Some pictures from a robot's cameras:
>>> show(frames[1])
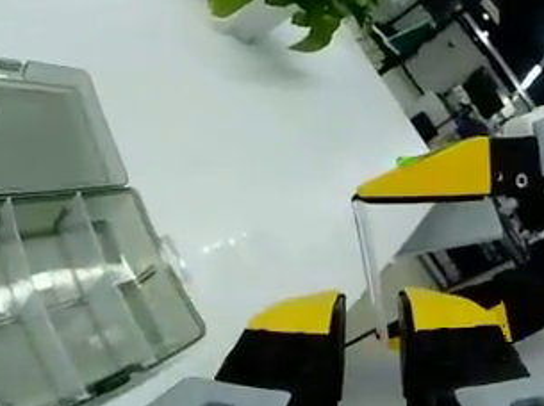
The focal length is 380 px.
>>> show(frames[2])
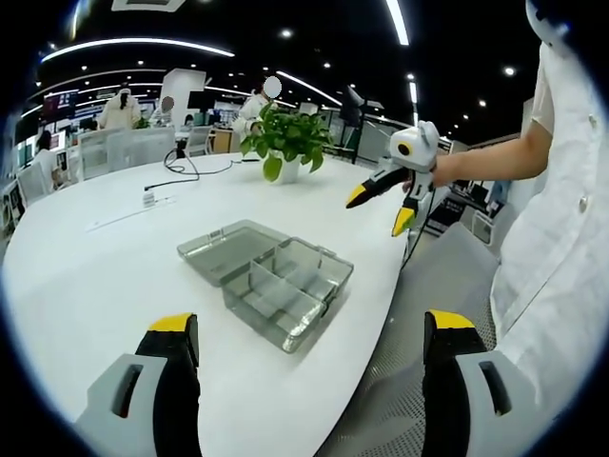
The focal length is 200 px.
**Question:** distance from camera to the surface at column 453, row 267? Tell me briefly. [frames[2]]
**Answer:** The depth is 25.0 centimetres.

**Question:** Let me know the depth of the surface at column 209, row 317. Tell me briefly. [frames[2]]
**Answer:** It's 21.3 centimetres away.

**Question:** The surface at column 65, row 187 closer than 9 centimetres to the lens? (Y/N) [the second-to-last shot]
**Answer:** N

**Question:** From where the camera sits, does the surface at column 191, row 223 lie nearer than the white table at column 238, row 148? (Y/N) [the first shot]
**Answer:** Y

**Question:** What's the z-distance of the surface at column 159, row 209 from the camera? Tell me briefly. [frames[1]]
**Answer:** It's roughly 34.0 centimetres from the lens.

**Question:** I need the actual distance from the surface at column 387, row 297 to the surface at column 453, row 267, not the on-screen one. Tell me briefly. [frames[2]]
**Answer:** I'd say 12.5 centimetres.

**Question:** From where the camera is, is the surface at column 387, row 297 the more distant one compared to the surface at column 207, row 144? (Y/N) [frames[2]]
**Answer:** N

